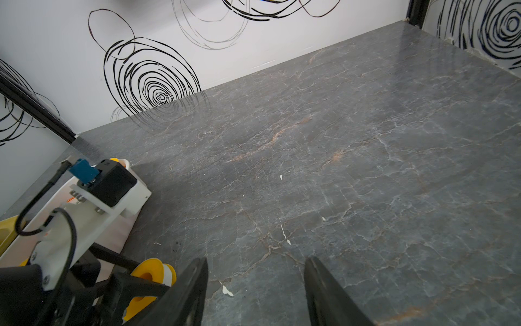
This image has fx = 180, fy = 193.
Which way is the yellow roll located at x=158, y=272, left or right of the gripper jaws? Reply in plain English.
For the yellow roll located at x=158, y=272, it's left.
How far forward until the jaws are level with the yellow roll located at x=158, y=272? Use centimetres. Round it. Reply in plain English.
7 cm.
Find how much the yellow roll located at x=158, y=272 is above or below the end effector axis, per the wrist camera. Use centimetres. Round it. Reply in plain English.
Should be 12 cm down.
